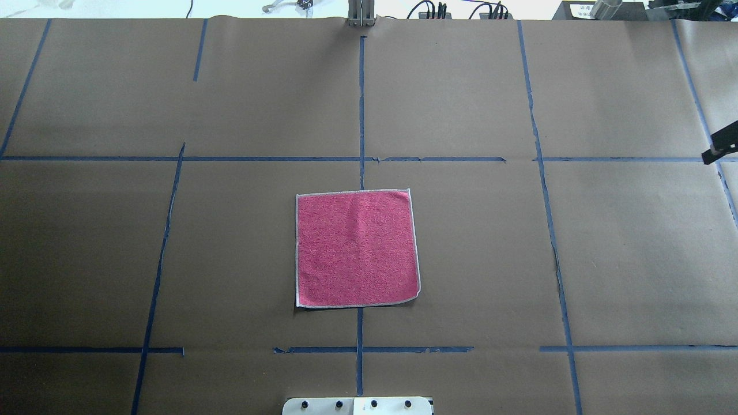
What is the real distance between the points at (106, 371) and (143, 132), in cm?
50.3
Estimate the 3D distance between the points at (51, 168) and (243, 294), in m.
0.530
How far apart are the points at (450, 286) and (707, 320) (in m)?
0.503
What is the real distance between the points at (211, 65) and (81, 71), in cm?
31.4
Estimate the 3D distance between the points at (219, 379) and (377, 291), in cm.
32.8
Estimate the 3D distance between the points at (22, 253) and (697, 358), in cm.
132.9
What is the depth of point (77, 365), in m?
0.737
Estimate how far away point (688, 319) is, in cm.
78.8
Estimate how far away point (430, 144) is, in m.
0.911
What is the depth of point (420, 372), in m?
0.742
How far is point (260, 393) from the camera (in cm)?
72.9
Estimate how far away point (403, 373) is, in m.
0.742
